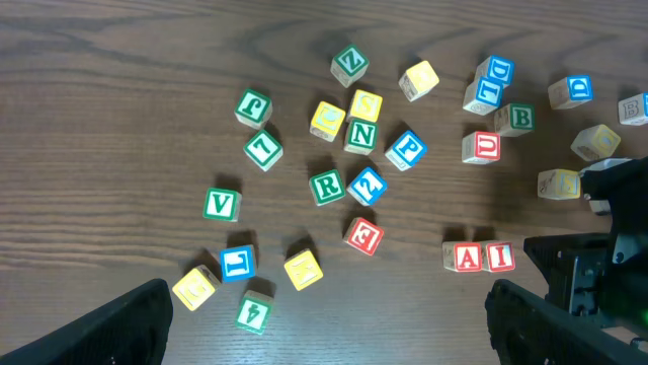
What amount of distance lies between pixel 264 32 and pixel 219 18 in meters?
0.056

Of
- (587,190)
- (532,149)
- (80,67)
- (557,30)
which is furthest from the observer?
(557,30)

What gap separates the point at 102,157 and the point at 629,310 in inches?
19.07

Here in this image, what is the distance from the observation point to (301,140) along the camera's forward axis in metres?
0.377

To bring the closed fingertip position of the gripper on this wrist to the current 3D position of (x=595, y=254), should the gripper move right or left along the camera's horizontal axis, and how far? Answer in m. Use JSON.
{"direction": "right", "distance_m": 0.203}

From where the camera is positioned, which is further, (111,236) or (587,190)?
(111,236)

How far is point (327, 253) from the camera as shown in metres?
0.364

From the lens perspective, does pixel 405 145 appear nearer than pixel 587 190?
No

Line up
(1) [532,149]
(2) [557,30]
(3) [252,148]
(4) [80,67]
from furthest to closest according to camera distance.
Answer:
(2) [557,30]
(1) [532,149]
(4) [80,67]
(3) [252,148]

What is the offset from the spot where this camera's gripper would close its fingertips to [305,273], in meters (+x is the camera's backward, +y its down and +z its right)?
(-0.236, 0.057, -0.020)

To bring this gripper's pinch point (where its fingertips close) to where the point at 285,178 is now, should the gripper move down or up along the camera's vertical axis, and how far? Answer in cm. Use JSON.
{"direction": "up", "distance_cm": 3.8}

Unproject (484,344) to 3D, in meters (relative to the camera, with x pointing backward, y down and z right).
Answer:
(-0.369, 0.182, 0.179)

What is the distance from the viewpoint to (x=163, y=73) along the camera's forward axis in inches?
14.61

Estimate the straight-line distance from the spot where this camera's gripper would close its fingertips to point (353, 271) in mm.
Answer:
279

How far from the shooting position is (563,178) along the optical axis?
0.371 metres

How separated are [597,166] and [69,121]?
0.508m

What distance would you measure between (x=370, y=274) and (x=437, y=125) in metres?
0.194

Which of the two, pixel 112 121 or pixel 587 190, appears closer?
pixel 587 190

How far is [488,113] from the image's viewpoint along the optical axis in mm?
404

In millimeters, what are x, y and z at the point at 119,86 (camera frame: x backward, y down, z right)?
(-364, -107, -231)

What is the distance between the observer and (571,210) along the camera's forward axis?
0.400m

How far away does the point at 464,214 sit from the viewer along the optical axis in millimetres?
385

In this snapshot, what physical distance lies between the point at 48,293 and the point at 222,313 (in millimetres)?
176

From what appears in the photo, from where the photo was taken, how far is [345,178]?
0.377 meters

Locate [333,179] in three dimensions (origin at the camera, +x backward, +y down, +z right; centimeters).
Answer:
(-34.5, -0.3, 0.7)

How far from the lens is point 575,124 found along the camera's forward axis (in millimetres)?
416

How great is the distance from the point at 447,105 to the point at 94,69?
409mm
